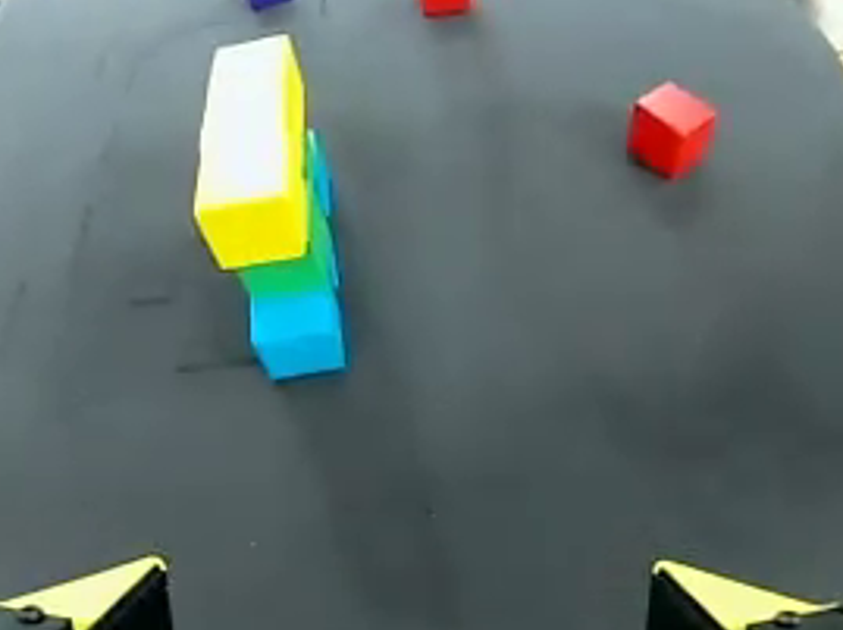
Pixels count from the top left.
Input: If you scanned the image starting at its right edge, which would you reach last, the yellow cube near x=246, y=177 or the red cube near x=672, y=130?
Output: the yellow cube
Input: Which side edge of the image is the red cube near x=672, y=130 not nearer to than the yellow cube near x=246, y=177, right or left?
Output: left
